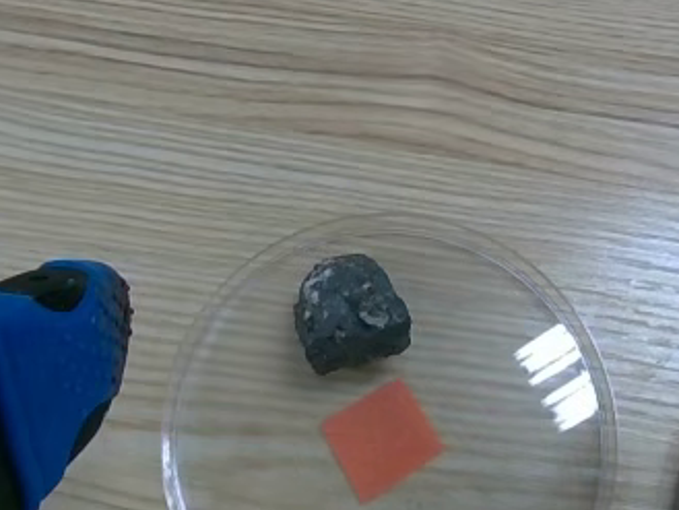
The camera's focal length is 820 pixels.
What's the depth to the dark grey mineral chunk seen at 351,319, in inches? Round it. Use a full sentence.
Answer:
The dark grey mineral chunk seen at 351,319 lies at roughly 7 in from the camera.
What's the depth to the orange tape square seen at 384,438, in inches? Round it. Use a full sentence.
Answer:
The orange tape square seen at 384,438 lies at roughly 7 in from the camera.
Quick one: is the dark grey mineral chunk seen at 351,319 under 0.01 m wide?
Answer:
No.
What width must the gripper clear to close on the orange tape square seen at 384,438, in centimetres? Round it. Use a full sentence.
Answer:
The width across the orange tape square seen at 384,438 works out to 2 cm.
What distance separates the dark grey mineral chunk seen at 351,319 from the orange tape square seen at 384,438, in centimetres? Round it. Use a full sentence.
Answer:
From the dark grey mineral chunk seen at 351,319 to the orange tape square seen at 384,438 it is 3 cm.
